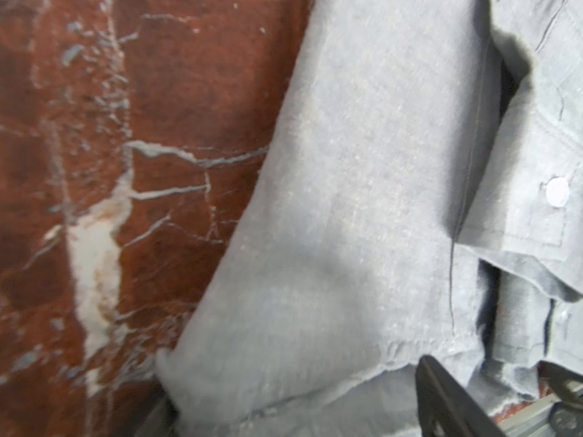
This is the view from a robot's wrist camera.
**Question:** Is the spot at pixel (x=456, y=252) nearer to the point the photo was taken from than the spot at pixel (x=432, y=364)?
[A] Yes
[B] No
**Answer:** [B] No

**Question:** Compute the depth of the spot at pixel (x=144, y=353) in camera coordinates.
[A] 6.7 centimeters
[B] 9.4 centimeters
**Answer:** [B] 9.4 centimeters

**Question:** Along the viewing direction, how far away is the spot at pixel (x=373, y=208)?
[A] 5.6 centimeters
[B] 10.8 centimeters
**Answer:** [B] 10.8 centimeters

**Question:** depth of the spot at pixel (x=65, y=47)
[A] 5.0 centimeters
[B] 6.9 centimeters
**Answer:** [B] 6.9 centimeters

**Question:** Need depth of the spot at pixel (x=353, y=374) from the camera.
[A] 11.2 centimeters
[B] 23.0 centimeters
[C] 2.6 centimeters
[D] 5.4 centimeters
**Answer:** [A] 11.2 centimeters

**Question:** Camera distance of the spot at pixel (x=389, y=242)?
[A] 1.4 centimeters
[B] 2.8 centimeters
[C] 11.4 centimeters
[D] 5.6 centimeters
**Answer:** [C] 11.4 centimeters

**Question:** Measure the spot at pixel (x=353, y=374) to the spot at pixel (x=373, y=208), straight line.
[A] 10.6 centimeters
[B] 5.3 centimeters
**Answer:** [B] 5.3 centimeters

